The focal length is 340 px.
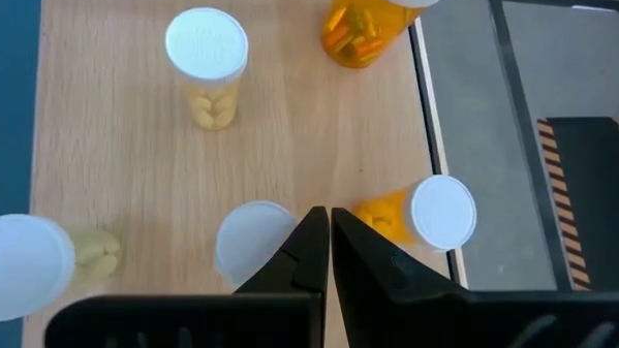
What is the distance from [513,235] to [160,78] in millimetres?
1540

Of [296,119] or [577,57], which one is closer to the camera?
[296,119]

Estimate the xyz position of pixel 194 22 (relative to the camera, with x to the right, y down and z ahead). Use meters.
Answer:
(-0.038, -0.050, 0.110)

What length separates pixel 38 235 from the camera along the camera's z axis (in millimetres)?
88

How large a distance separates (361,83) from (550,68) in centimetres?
189.1

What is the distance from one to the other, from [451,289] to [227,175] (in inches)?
4.88

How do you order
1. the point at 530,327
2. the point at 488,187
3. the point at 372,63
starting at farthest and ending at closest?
the point at 488,187 > the point at 372,63 > the point at 530,327

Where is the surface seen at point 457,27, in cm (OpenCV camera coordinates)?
(67.6, -67.3, 154.0)

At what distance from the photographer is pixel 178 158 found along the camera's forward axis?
16.0 cm

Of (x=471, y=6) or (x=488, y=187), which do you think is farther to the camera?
(x=471, y=6)

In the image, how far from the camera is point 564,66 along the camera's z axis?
1.660 meters

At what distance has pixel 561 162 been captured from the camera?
1.522 meters

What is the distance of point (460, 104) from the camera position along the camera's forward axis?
145.0 centimetres

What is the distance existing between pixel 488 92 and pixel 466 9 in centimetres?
42.1

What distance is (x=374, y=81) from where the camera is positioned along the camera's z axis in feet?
0.641

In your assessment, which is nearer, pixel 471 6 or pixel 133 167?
pixel 133 167

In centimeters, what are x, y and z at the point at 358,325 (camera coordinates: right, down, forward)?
(1.1, 3.5, 7.8)

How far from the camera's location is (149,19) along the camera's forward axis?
170 mm

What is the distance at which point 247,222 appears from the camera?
0.332 ft

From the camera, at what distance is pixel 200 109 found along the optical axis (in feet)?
0.468

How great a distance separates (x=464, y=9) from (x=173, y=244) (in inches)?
71.47

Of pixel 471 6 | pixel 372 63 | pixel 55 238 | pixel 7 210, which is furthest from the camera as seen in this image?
pixel 471 6

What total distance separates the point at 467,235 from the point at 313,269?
0.075 metres
